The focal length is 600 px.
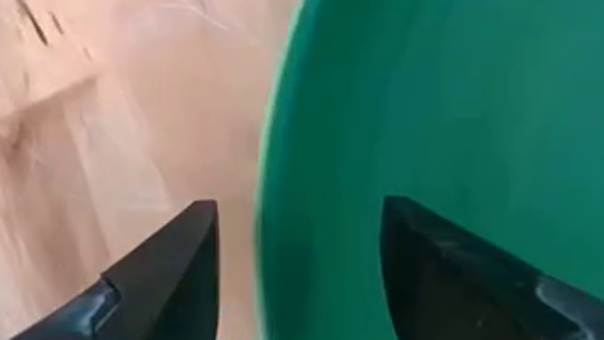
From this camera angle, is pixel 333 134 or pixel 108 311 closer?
pixel 108 311

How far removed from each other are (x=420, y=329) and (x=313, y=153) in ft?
0.16

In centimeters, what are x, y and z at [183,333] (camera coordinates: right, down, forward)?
(-1.4, 2.0, 7.2)

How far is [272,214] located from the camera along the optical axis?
125 millimetres

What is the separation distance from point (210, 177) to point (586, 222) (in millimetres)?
90

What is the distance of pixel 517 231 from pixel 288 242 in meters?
0.06

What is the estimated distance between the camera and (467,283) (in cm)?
7.8

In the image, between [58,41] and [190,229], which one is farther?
[58,41]

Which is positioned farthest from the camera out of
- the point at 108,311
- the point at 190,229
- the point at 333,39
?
the point at 333,39

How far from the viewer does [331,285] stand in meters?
0.14

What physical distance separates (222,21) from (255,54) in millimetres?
12

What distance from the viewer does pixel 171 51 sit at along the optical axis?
0.500 ft

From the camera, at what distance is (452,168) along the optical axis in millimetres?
143

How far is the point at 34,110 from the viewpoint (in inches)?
6.03

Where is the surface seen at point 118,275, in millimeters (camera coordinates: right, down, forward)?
(-23, 13, 72)

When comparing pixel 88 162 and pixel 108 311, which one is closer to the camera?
pixel 108 311

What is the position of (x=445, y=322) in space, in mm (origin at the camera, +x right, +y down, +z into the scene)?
(19, 20, 84)

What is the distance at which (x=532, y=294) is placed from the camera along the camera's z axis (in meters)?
0.07

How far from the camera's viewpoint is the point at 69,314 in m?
0.06

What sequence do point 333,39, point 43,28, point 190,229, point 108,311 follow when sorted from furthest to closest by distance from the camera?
point 43,28 → point 333,39 → point 190,229 → point 108,311

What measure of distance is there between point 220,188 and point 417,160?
0.05 m

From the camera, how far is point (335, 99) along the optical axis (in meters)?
0.13

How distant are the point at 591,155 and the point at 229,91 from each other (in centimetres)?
8.7
